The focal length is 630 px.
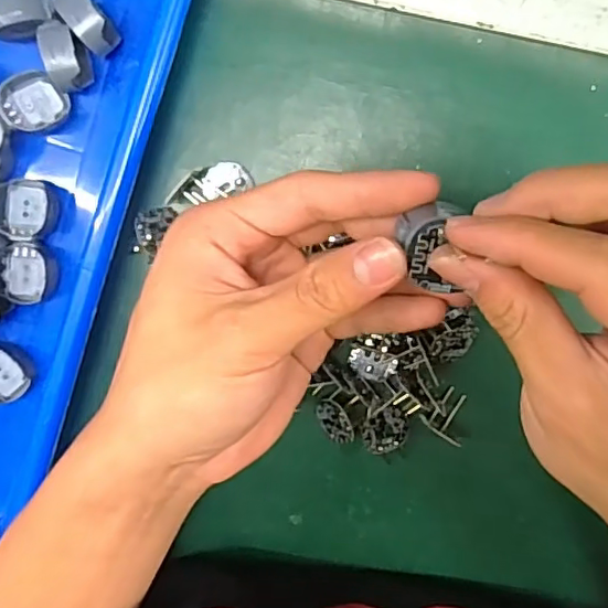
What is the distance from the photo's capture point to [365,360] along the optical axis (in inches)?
12.63

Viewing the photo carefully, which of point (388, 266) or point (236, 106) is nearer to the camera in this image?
point (388, 266)

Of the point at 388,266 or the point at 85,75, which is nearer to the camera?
the point at 388,266

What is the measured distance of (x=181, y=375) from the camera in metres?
0.205

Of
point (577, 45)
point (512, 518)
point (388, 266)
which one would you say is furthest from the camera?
point (512, 518)

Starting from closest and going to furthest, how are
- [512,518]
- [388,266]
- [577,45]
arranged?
[388,266] < [577,45] < [512,518]

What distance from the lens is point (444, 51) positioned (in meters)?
0.290

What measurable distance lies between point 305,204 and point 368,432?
0.489ft

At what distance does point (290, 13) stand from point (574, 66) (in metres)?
0.138

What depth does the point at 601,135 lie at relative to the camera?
295 millimetres

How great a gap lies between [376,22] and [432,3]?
2.7cm

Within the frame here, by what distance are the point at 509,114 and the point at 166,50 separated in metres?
0.161

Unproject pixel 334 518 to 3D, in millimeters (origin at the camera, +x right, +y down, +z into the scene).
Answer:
(17, 111, 335)

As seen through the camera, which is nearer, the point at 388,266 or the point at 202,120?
the point at 388,266

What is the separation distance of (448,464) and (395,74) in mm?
198

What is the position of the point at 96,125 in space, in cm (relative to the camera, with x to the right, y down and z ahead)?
(-9.8, -8.6, 31.1)

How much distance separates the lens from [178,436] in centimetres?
21.1

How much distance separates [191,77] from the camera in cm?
30.3

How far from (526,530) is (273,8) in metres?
0.291

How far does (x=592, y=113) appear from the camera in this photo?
291 millimetres

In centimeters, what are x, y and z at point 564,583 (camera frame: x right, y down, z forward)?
(13.7, 14.6, 32.6)

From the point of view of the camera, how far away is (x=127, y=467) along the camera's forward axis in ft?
0.737

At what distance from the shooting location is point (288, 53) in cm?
29.9
